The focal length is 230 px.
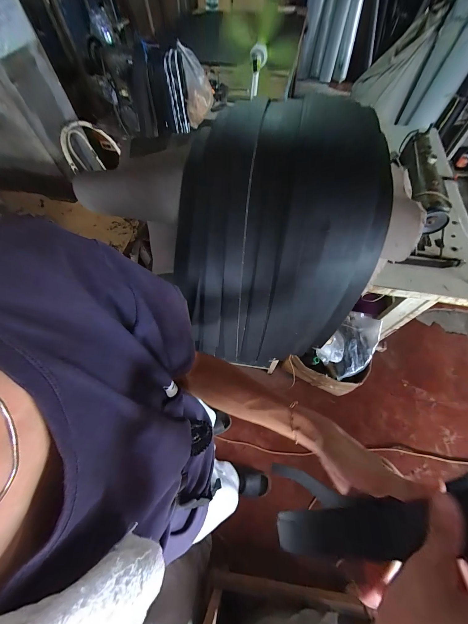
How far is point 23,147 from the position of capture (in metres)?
1.173

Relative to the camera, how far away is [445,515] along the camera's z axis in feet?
0.553

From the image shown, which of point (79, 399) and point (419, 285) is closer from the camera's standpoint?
point (79, 399)

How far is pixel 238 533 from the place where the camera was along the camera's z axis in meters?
1.192

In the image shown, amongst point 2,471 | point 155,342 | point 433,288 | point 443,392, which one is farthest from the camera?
point 443,392

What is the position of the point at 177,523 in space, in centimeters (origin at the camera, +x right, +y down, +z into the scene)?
(-9.6, 35.8, 39.4)

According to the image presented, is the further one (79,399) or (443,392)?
(443,392)

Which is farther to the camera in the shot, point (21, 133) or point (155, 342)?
point (21, 133)

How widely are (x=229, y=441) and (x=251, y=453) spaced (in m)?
0.134

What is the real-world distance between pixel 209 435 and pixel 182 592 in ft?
2.711

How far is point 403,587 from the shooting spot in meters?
0.160

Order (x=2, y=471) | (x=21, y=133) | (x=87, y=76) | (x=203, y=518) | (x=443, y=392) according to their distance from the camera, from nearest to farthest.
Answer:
(x=2, y=471) → (x=203, y=518) → (x=21, y=133) → (x=443, y=392) → (x=87, y=76)

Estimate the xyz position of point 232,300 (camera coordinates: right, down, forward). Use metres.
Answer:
(-0.002, -0.024, 0.463)

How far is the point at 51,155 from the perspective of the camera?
45.87 inches

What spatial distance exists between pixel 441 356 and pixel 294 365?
112.7cm

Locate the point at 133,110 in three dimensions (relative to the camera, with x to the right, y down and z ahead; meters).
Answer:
(-0.567, -1.137, 1.318)

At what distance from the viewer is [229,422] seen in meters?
1.357

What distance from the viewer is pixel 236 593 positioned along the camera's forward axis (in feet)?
2.811

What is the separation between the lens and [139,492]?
23.9 centimetres

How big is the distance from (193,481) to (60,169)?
154.6cm

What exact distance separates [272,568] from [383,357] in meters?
1.259

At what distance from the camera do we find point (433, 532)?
16.8 centimetres

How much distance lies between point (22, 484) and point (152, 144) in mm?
774
